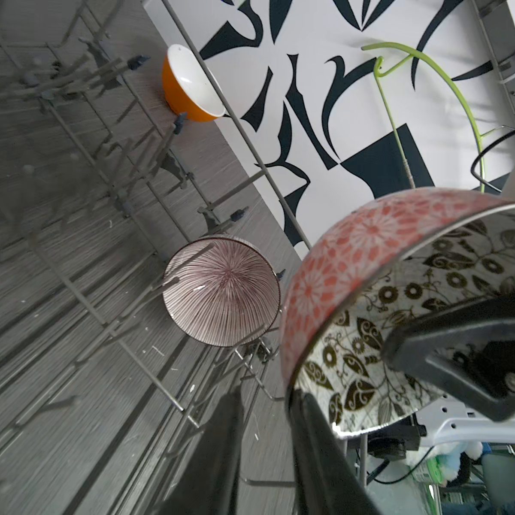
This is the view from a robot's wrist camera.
Q: Along the approach direction, how far must the gripper still advance to reach the dish rack at 3,226, in cm? Reply in plain English.
A: Along where the gripper points, the separation between its tips and the dish rack at 3,226 is 15 cm.
Q: Side offset from my fingertips to the dish rack at 3,226, in cm? Reply in plain English.
A: The horizontal offset in the image from the tool tip to the dish rack at 3,226 is 21 cm left.
